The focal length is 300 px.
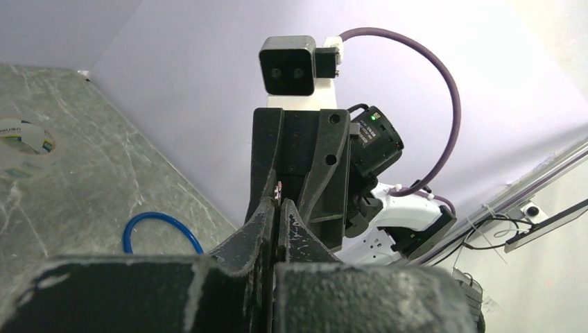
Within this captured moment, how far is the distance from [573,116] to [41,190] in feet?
3.73

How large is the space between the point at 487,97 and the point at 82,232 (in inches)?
35.83

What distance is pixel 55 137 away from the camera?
1.681 feet

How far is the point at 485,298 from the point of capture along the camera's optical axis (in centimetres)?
109.0

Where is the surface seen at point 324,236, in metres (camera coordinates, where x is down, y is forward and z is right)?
(0.050, 0.218, 0.023)

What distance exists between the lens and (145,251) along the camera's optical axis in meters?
0.55

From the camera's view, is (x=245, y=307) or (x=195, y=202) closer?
(x=245, y=307)

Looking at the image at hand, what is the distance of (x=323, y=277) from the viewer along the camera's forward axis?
1.29 inches

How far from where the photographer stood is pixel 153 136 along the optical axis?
85.6 cm

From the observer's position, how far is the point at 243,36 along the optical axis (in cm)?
76.2

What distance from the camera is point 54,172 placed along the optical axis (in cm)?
51.8

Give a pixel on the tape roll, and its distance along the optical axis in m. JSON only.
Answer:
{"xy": [21, 142], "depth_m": 0.502}

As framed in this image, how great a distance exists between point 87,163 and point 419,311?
0.70 metres

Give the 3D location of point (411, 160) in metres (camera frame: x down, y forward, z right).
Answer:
(-0.021, 0.798, 0.316)

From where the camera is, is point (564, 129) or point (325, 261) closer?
point (325, 261)

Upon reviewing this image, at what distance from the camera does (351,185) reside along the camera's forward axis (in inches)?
13.33

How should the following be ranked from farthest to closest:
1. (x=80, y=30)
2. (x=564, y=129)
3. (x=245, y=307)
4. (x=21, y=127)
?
1. (x=564, y=129)
2. (x=80, y=30)
3. (x=21, y=127)
4. (x=245, y=307)

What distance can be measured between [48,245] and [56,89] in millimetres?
409

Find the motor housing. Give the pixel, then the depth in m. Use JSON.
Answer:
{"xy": [378, 139], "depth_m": 0.299}
